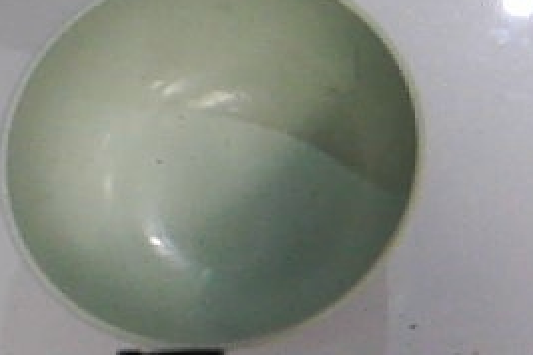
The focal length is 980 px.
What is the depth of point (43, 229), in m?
0.309
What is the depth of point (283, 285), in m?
0.339
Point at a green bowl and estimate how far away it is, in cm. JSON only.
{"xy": [209, 153], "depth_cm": 35.1}
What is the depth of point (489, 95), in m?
0.381
